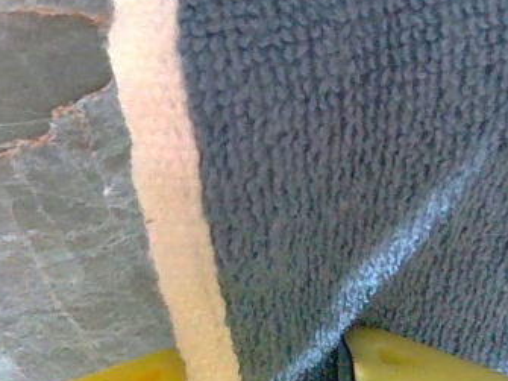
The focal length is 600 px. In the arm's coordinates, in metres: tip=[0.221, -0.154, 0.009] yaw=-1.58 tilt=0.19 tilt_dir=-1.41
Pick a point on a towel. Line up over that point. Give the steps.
Towel: pixel (464, 120)
Where the gripper would land: (267, 357)
Gap right in the image ≈ 0.027 m
Gap up in the image ≈ 0.038 m
Image right, in the arm's axes = (cos(yaw), sin(yaw)) = (cos(-1.58), sin(-1.58)) = (-0.009, -1.000)
Image up, in the arm's axes = (-sin(yaw), cos(yaw)) = (1.000, -0.009)
Move = gap right · image right + gap up · image up = 0.027 · (-0.009, -1.000) + 0.038 · (1.000, -0.009) = (0.038, -0.027) m
Goal = tip + move = (0.221, -0.154) + (0.038, -0.027) = (0.259, -0.181) m
Length of the move = √(0.038² + (-0.027)²) = 0.047 m
Lined up before moving (within 0.02 m)? 0.047 ≥ 0.02, so no
